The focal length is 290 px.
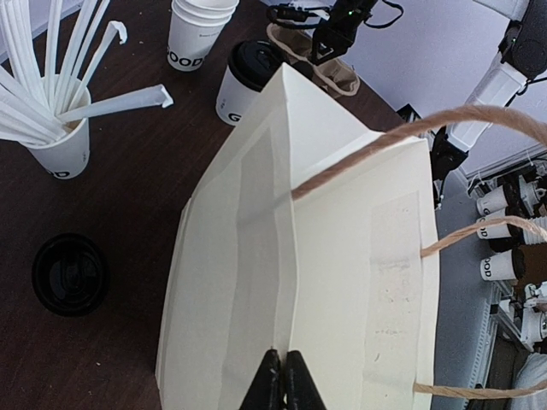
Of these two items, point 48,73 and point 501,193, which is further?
point 501,193

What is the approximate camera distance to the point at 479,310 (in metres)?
0.615

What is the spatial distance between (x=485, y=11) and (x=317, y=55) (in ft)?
1.299

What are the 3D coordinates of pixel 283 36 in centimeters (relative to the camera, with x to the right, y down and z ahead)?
(0.4, -36.3, 51.5)

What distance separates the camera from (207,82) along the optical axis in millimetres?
423

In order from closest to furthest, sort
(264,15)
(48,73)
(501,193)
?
(48,73) → (264,15) → (501,193)

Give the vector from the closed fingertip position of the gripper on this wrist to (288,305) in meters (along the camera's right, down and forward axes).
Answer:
(0.001, -0.022, 0.001)

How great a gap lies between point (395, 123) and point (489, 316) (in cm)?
60.1

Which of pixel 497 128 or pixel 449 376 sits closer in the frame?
pixel 449 376

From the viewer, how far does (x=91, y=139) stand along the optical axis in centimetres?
31.6

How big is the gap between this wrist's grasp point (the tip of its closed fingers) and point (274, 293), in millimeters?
26

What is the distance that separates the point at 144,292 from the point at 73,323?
0.096m

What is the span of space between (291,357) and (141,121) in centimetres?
37.9

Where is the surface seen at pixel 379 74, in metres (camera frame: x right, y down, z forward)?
(0.254, -0.358, 0.655)

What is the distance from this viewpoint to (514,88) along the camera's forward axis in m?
0.315

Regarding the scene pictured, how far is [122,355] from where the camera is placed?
269 mm

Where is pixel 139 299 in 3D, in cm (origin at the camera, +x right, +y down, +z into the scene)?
(-16.5, 10.0, 29.9)

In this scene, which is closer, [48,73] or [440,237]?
[48,73]

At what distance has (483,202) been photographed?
71.4 centimetres

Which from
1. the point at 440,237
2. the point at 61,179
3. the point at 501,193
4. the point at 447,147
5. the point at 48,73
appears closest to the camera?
the point at 48,73

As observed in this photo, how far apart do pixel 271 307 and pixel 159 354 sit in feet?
0.796

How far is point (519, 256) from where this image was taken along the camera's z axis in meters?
0.568

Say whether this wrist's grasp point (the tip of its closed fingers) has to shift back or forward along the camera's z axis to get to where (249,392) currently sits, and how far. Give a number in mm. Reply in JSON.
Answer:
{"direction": "back", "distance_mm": 27}

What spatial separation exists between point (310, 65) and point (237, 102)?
0.712 feet

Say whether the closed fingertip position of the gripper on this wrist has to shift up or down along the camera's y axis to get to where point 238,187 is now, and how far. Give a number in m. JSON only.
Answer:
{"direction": "up", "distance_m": 0.067}

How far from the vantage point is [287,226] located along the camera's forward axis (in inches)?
4.22

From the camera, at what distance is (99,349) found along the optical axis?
0.258m
